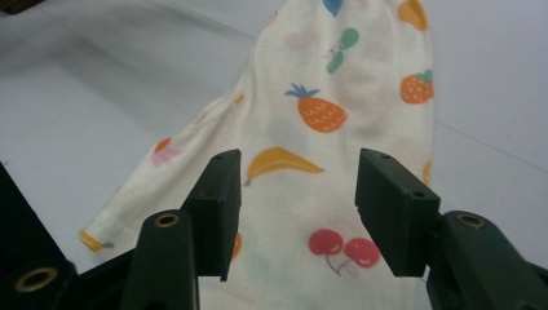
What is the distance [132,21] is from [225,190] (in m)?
0.281

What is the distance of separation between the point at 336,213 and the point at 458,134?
0.094 metres

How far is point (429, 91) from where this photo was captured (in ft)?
0.628

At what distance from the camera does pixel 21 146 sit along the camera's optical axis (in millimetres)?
201

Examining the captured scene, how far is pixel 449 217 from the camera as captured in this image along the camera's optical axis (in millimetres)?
66

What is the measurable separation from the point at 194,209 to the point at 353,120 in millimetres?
141

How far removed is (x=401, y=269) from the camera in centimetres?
7.4

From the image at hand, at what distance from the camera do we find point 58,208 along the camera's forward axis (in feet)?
0.559

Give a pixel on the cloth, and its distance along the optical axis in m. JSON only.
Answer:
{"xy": [336, 129], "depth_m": 0.184}

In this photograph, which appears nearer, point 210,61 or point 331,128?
point 331,128

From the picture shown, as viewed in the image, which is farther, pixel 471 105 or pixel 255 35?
pixel 255 35

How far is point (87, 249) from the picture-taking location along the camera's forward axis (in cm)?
15.5

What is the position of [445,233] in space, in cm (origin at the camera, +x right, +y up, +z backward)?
(4.0, -1.8, -6.5)

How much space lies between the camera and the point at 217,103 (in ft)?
0.647

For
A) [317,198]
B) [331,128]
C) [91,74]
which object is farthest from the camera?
[91,74]

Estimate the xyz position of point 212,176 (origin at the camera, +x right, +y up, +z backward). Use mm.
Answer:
(-18, -6, -83)

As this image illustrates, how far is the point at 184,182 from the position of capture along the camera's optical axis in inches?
6.05

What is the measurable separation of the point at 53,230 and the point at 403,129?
22.1 cm
